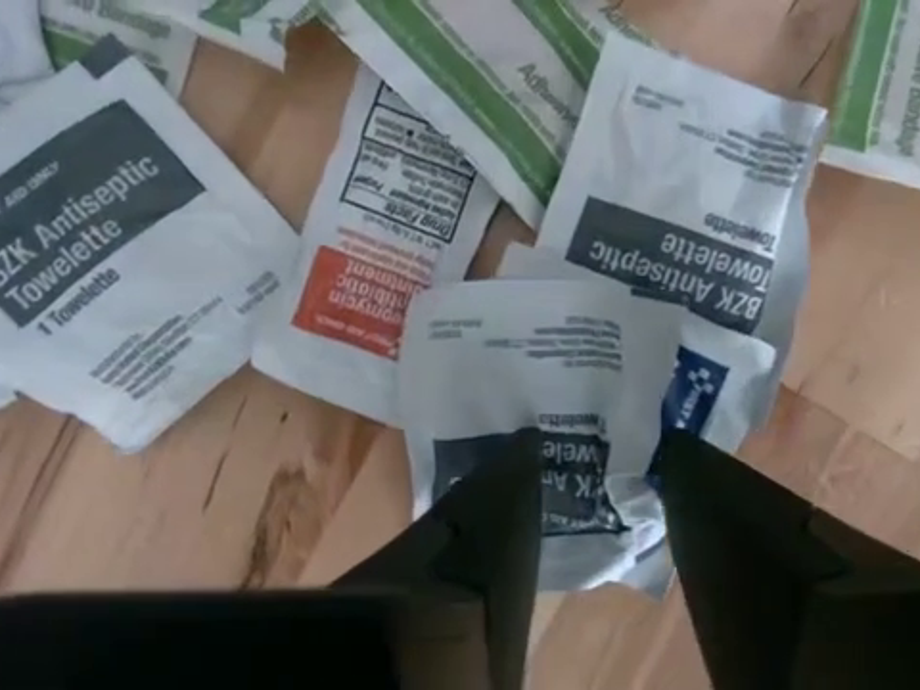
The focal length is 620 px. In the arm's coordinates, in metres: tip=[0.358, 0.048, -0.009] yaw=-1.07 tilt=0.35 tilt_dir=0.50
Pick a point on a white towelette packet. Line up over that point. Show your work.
White towelette packet: pixel (537, 361)
Spot straight below the gripper: (609, 450)
Gap right in the picture ≈ -0.013 m
Gap up in the picture ≈ 0.016 m
Picture right, in the arm's axes = (cos(yaw), sin(yaw)) = (cos(-1.07), sin(-1.07)) = (0.480, -0.877)
Picture up, in the arm's axes = (-sin(yaw), cos(yaw)) = (0.877, 0.480)
Move = gap right × picture right + gap up × picture up = -0.013 × (0.480, -0.877) + 0.016 × (0.877, 0.480) = (0.008, 0.019) m
Target = tip + move = (0.358, 0.048) + (0.008, 0.019) = (0.366, 0.067) m
Distance to move = √(0.008² + 0.019²) = 0.021 m
Already lined up (within 0.02 m)? 0.021 ≥ 0.02, so no
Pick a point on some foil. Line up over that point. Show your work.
Foil: pixel (639, 522)
Spot straight below the gripper: (609, 450)
Gap right in the picture ≈ 0.004 m
Gap up in the picture ≈ -0.010 m
Picture right, in the arm's axes = (cos(yaw), sin(yaw)) = (cos(-1.07), sin(-1.07)) = (0.480, -0.877)
Picture up, in the arm's axes = (-sin(yaw), cos(yaw)) = (0.877, 0.480)
Move = gap right × picture right + gap up × picture up = 0.004 × (0.480, -0.877) + (-0.010) × (0.877, 0.480) = (-0.007, -0.008) m
Target = tip + move = (0.358, 0.048) + (-0.007, -0.008) = (0.351, 0.040) m
Distance to move = √((-0.007)² + (-0.008)²) = 0.011 m
Already lined up (within 0.02 m)? 0.011 < 0.02, so yes
